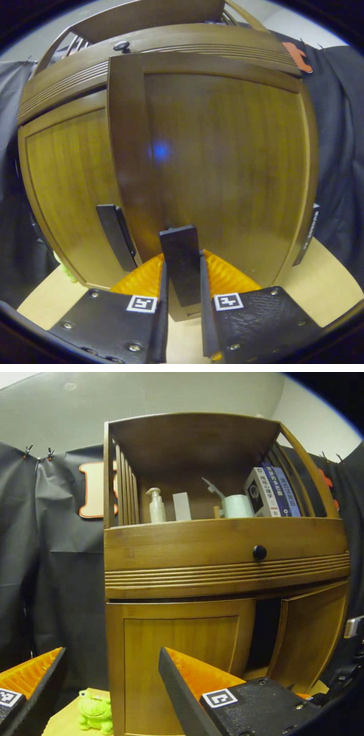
### Distance of the shoe cabinet at pixel (x=225, y=565) from the lens?
A. 31.9 cm
B. 14.7 cm
A. 31.9 cm

### Which is farther from the spot the photo was taken from, the spot at (x=73, y=596) or the spot at (x=120, y=608)?
A. the spot at (x=120, y=608)
B. the spot at (x=73, y=596)
B. the spot at (x=73, y=596)

### What's the depth to the spot at (x=243, y=474)?
A. 150.9 cm
B. 224.2 cm
C. 101.5 cm
D. 68.3 cm
D. 68.3 cm

### Next, the distance between the shoe cabinet at pixel (x=225, y=565) and the spot at (x=243, y=474).
A. 55.1 cm
B. 11.9 cm
C. 33.1 cm
D. 19.9 cm
A. 55.1 cm

### i need the depth for the spot at (x=147, y=520)
A. 67.7 cm
B. 39.6 cm
A. 67.7 cm

### ok so the spot at (x=77, y=662) and the spot at (x=214, y=653), which one is further away from the camera in this shot
A. the spot at (x=214, y=653)
B. the spot at (x=77, y=662)
B. the spot at (x=77, y=662)

### The spot at (x=120, y=608) from the spot at (x=77, y=662), distance?
A. 36.0 cm
B. 56.9 cm
B. 56.9 cm

### How far would I have to move to get from the spot at (x=73, y=596) to the spot at (x=214, y=653) in a straight line?
A. 41.3 cm
B. 58.1 cm
C. 20.9 cm
D. 29.4 cm
B. 58.1 cm

